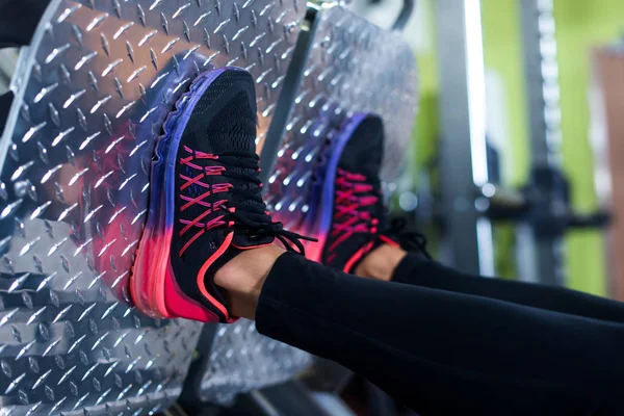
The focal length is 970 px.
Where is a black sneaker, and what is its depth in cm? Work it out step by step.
Location: (203, 200)
Edges: (178, 316), (232, 69)
Apparent size = √((232 − 178)² + (316 − 69)²) = 253 px
True size ≈ 25.0 cm
Depth = focal length × true size ÷ apparent size = 970 × 25.0 ÷ 253 = 95.8 cm
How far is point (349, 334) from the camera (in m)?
0.872
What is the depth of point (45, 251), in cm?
87.0
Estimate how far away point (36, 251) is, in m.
0.863
